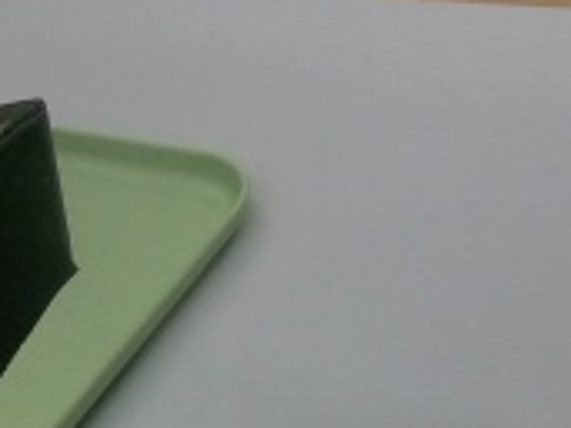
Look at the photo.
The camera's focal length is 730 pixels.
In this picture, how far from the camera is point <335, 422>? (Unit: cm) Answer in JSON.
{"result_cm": 21.5}
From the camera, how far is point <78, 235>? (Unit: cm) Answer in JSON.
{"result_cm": 29.9}
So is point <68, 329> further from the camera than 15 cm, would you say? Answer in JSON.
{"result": true}
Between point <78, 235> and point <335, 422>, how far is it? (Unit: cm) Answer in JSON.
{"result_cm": 13.7}
